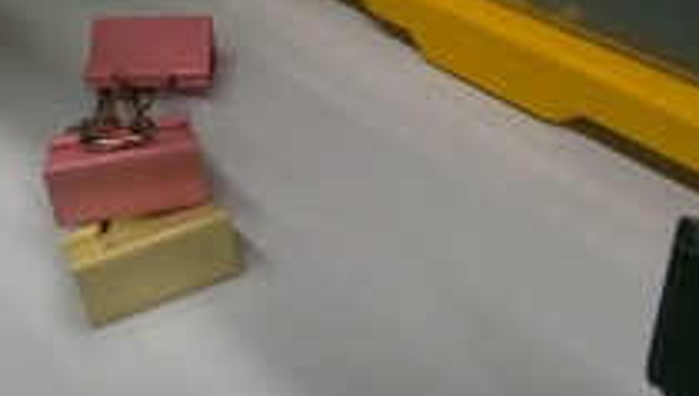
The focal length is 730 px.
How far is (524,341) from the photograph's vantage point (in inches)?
7.21

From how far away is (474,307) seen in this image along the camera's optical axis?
18.9 centimetres

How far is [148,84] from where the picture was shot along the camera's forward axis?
22.9 centimetres

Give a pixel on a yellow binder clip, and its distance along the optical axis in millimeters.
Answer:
(158, 264), 177 millimeters

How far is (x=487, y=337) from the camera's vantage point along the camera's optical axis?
18.3 centimetres

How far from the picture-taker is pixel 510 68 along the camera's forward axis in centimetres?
23.6

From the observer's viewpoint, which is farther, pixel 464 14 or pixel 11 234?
pixel 464 14

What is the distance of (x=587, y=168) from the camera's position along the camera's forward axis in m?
0.225

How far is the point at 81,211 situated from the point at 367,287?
3.07 inches

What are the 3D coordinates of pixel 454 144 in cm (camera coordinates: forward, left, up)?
(23.0, -3.1, 1.6)

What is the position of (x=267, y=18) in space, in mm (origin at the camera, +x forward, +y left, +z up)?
(275, 32, 69)

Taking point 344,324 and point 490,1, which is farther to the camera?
point 490,1

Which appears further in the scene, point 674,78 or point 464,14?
point 464,14

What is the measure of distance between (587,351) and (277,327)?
0.073 meters

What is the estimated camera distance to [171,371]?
0.171 m

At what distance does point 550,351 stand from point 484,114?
0.086 meters

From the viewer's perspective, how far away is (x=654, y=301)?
0.635 feet

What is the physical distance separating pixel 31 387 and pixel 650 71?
187 millimetres
